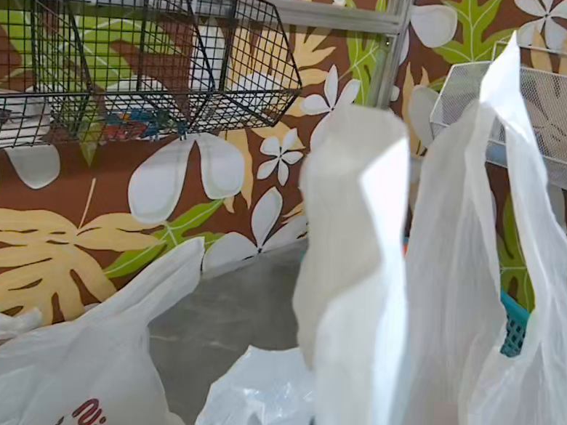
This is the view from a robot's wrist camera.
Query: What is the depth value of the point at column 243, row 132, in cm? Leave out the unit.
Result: 74.1
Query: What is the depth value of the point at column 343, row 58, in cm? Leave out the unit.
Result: 80.9
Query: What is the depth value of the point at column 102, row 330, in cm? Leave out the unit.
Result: 49.1
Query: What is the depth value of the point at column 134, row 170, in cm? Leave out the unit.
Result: 65.4
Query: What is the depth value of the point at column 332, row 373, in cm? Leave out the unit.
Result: 7.6
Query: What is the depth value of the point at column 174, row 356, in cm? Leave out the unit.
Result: 63.0
